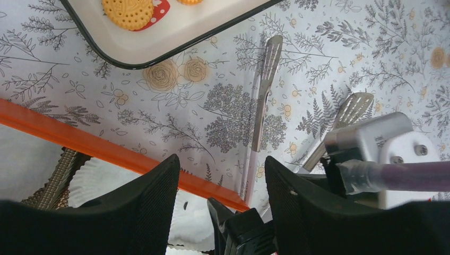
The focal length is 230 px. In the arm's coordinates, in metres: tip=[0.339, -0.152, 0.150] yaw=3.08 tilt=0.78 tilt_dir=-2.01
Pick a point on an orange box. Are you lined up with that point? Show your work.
Orange box: pixel (19, 118)
Going straight down, the gripper lands at: (183, 127)
Offset right in the image: about -0.152 m
Offset up in the image: about 0.020 m
Image right, in the arm's axes = (cos(yaw), sin(yaw)) = (cos(3.08), sin(3.08)) = (-0.998, 0.062)
Image up, in the arm's axes = (-sin(yaw), cos(yaw)) = (-0.062, -0.998)
Move = offset right * image right + offset up * image up = -0.152 * (-0.998, 0.062) + 0.020 * (-0.062, -0.998) = (0.150, -0.029) m
Goal = tip + move = (0.339, -0.152) + (0.150, -0.029) = (0.489, -0.181) m
Length of the move = sqrt(0.150^2 + (-0.029)^2) = 0.153 m
Lined up (within 0.02 m)? 0.153 >= 0.02, so no
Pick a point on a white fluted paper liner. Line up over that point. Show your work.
White fluted paper liner: pixel (100, 176)
Going straight down, the gripper lands at: (183, 127)
Offset right in the image: about -0.095 m
Offset up in the image: about -0.050 m
Image right, in the arm's axes = (cos(yaw), sin(yaw)) = (cos(3.08), sin(3.08)) = (-0.998, 0.062)
Image up, in the arm's axes = (-sin(yaw), cos(yaw)) = (-0.062, -0.998)
Move = offset right * image right + offset up * image up = -0.095 * (-0.998, 0.062) + (-0.050) * (-0.062, -0.998) = (0.098, 0.044) m
Goal = tip + move = (0.339, -0.152) + (0.098, 0.044) = (0.437, -0.108) m
Length of the move = sqrt(0.098^2 + 0.044^2) = 0.107 m
Lined up before the move (within 0.02 m)? 0.107 >= 0.02, so no
